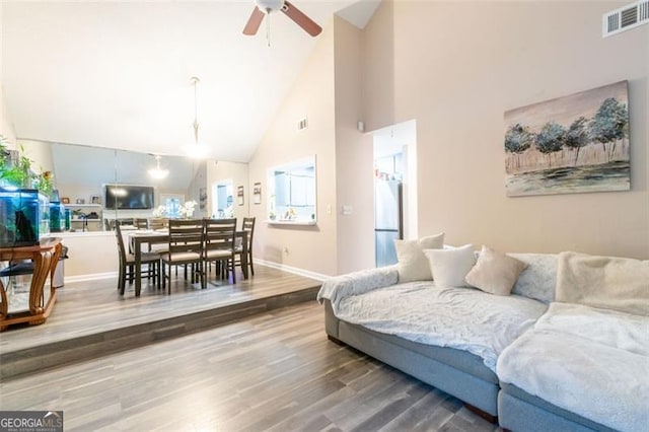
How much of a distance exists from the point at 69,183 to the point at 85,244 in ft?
3.68

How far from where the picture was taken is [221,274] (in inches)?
183

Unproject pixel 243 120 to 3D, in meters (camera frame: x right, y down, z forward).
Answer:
(-1.51, -1.79, 5.39)

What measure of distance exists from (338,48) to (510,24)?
222 cm

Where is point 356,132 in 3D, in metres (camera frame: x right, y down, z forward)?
(0.50, -1.31, 4.52)

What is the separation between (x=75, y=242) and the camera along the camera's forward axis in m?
4.58

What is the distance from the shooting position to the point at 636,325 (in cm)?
172

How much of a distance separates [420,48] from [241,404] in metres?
4.33

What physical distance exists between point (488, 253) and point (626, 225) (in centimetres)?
106

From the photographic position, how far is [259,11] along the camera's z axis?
2.54 meters

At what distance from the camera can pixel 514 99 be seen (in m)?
2.99

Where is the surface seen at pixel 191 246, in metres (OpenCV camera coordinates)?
(-1.79, 0.41, 3.87)

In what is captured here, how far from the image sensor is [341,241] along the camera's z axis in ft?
14.2

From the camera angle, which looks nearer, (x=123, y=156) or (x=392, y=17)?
(x=392, y=17)

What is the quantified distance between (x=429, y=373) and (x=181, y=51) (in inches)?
186

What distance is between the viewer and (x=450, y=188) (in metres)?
3.54

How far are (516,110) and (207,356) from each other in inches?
149

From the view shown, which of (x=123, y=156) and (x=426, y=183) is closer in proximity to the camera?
(x=426, y=183)

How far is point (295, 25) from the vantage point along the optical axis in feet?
13.6

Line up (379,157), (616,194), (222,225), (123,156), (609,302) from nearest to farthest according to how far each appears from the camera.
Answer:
(609,302)
(616,194)
(222,225)
(123,156)
(379,157)

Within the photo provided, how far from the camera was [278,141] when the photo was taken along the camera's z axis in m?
5.56

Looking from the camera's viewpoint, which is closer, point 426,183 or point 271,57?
point 426,183

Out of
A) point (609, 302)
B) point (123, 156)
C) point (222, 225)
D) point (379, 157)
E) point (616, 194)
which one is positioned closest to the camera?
point (609, 302)
